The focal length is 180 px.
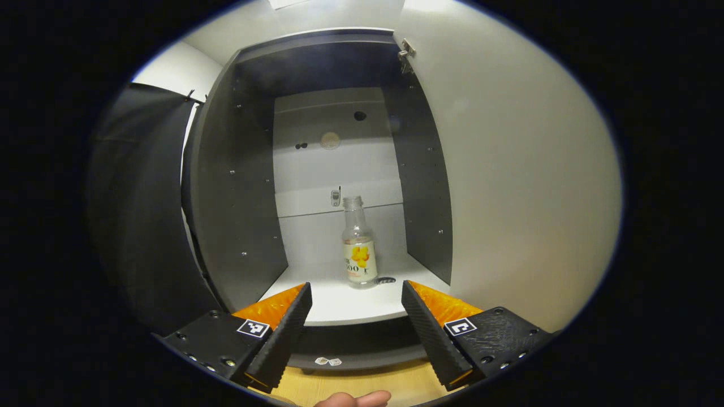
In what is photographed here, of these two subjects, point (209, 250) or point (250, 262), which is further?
point (250, 262)

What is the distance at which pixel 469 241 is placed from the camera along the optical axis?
202mm

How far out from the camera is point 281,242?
1.474ft

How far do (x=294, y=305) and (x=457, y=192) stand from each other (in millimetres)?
234

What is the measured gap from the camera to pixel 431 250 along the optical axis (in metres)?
0.327

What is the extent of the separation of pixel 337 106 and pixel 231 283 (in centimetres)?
55.7

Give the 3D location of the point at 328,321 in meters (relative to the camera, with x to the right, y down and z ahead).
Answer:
(-0.049, 0.205, 0.224)

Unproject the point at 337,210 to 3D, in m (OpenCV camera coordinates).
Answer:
(-0.060, 0.015, 0.477)

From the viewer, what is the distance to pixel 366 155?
48.0 centimetres

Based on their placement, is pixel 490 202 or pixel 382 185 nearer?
pixel 490 202

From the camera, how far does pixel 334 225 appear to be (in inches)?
18.80

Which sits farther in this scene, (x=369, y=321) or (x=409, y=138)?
(x=409, y=138)

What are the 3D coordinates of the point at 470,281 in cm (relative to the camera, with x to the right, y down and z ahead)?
(15.1, 11.7, 19.4)

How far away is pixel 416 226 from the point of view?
399mm

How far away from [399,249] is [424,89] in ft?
1.466

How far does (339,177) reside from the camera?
474 mm

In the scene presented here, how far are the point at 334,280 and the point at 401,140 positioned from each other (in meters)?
0.398

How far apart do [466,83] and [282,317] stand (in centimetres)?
29.5

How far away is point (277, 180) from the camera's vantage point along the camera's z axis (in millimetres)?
455

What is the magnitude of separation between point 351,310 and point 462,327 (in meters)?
0.238

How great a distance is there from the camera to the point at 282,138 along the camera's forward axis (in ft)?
1.481

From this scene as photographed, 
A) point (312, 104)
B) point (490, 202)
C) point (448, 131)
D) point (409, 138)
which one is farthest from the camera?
point (312, 104)

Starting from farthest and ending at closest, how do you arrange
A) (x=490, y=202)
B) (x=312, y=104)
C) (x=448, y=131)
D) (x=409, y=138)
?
(x=312, y=104) → (x=409, y=138) → (x=448, y=131) → (x=490, y=202)
